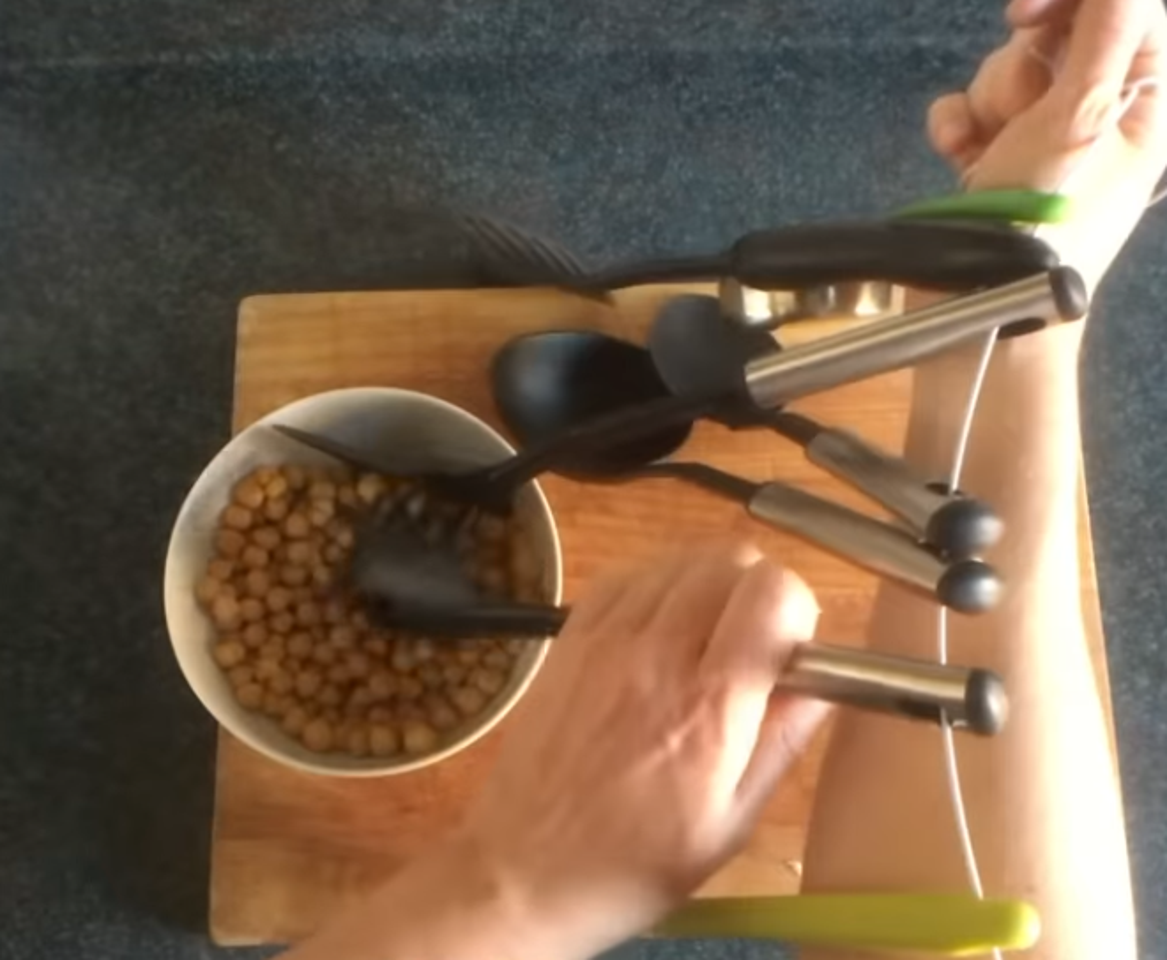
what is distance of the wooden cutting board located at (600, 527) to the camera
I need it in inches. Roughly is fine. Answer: 39 in, roughly.
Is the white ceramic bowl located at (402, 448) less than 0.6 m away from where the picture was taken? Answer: No
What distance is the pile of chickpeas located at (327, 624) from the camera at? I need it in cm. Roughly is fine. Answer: Around 98 cm.
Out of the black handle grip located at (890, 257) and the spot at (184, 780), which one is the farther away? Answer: The spot at (184, 780) is the more distant one.
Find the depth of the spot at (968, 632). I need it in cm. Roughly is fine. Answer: I'd estimate 89 cm.
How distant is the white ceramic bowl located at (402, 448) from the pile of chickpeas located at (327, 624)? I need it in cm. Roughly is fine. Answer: Best guess: 8 cm.
